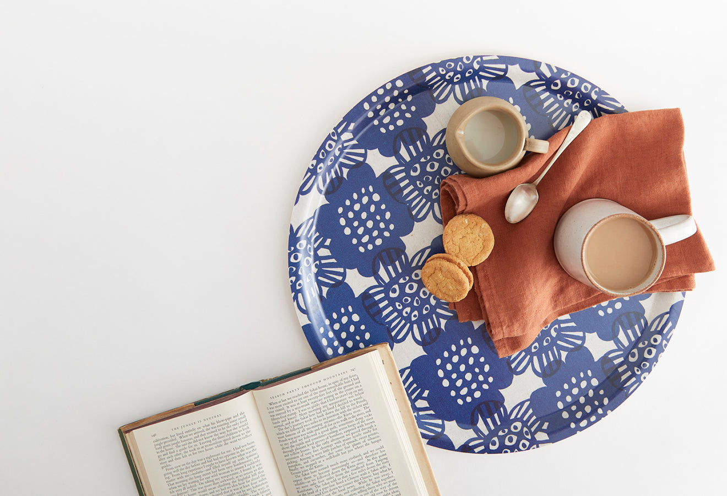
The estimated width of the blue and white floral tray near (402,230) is 39.7cm.
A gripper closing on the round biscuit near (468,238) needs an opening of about 5.0cm.
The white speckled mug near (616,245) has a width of 8.2cm.
